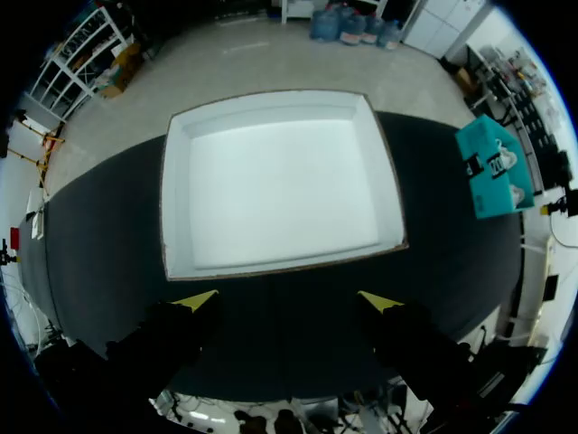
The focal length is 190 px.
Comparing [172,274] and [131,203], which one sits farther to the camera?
[131,203]

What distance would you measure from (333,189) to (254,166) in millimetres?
163

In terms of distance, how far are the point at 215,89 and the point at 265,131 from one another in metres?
0.300

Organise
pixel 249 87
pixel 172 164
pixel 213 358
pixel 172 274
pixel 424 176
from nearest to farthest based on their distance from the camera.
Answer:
pixel 172 274
pixel 172 164
pixel 213 358
pixel 424 176
pixel 249 87

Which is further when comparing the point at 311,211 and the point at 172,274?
the point at 311,211

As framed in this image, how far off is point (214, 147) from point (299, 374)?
1.742ft

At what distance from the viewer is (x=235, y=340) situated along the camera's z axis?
12.94 inches

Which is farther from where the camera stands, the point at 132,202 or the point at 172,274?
the point at 132,202

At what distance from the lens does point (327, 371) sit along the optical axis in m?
0.326

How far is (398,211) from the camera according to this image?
0.269m

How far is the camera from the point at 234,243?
1.145ft

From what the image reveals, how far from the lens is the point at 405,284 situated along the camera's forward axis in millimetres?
351

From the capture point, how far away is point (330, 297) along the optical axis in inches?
13.55

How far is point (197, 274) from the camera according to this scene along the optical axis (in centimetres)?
26.5

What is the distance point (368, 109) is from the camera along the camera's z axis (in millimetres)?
289

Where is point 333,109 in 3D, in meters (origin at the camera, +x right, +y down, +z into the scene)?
(0.091, -0.233, 0.341)

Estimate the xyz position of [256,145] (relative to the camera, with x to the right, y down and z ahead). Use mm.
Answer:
(-68, -158, 368)

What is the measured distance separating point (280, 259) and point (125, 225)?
1.291 feet

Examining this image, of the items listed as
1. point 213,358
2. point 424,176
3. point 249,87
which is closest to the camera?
point 213,358

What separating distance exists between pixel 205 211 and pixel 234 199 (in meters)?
0.064

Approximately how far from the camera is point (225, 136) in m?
0.367

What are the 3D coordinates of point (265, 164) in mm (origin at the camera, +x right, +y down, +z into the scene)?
(-49, -115, 365)

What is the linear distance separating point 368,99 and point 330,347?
0.506 m
